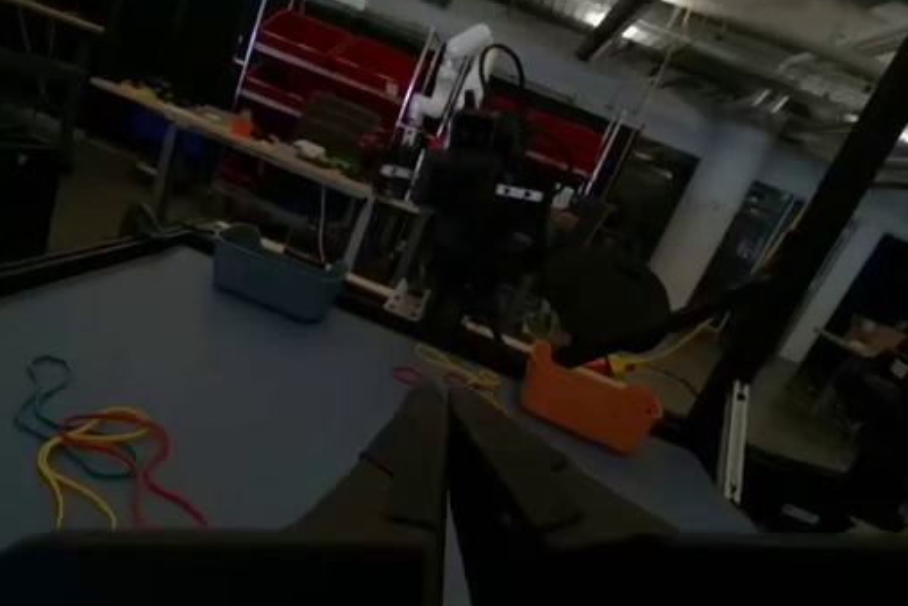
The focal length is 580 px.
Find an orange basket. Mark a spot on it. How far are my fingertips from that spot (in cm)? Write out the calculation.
Where the fingertips would meet: pixel (451, 417), depth ≈ 11.0 cm
Orange basket: pixel (605, 410), depth ≈ 62.6 cm
Ahead = object depth - fingertip depth = 62.6 - 11.0 = 51.6 cm
Right of the fingertips ≈ 21.5 cm
Down from the fingertips ≈ 8.2 cm
Straight-line distance = √(ahead² + right² + down²) = √(51.6² + 21.5² + 8.2²) = 56.5 cm
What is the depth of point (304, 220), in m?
3.31
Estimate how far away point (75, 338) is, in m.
0.47
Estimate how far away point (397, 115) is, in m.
3.59
